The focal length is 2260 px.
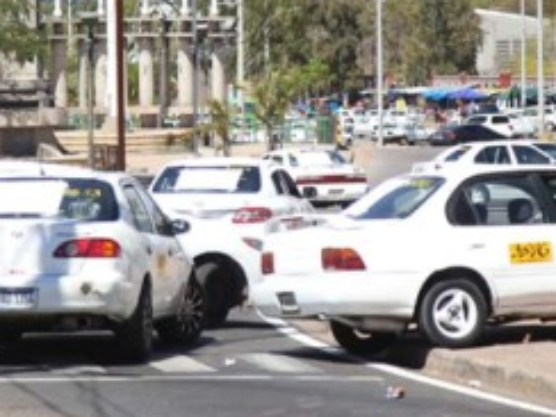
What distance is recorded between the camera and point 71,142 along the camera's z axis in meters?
78.6

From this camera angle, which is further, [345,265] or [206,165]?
[206,165]

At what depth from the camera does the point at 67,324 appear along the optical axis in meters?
18.7

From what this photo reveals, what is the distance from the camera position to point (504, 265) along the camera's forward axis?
19.3m

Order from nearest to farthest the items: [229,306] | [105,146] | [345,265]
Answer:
[345,265], [229,306], [105,146]

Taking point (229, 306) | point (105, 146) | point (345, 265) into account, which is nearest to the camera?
point (345, 265)

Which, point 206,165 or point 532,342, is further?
point 206,165

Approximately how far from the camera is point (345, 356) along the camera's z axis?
19986 mm

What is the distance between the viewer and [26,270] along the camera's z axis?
18.4 metres

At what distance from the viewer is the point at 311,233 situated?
19.2 m

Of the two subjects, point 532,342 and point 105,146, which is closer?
point 532,342

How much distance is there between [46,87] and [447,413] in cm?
6488

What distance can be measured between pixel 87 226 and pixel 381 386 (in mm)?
2942

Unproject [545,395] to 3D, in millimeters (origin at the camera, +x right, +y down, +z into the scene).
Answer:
(1975, 1378, 16714)

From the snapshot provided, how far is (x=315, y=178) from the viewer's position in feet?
164

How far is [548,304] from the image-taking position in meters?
19.5

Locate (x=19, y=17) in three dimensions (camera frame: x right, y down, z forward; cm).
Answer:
(-793, -587, 6940)

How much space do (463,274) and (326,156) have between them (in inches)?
1300

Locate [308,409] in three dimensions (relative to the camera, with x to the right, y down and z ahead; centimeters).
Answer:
(21, 139, 1573)

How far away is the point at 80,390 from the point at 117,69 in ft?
103

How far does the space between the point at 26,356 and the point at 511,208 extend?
4414mm

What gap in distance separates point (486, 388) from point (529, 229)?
244 cm

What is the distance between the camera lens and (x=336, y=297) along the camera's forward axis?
62.1 feet
